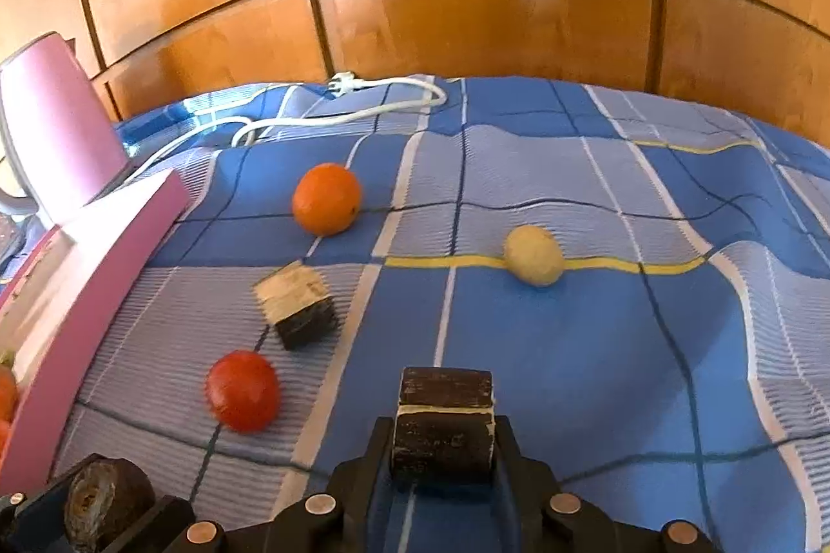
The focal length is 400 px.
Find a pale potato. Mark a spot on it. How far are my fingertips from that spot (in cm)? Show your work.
Where the fingertips would meet: pixel (443, 432), depth ≈ 12.9 cm
Pale potato: pixel (535, 255), depth ≈ 16.0 cm
Ahead = object depth - fingertip depth = 16.0 - 12.9 = 3.1 cm
Right of the fingertips ≈ 3.8 cm
Down from the fingertips ≈ -6.5 cm
Straight-line distance = √(ahead² + right² + down²) = √(3.1² + 3.8² + (-6.5)²) = 8.1 cm
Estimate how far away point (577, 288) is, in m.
0.165
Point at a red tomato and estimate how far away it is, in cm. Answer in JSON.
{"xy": [241, 400], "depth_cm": 11.9}
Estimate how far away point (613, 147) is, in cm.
25.6
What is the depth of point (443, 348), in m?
0.150
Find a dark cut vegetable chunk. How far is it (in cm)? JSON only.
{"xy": [443, 421], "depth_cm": 10.0}
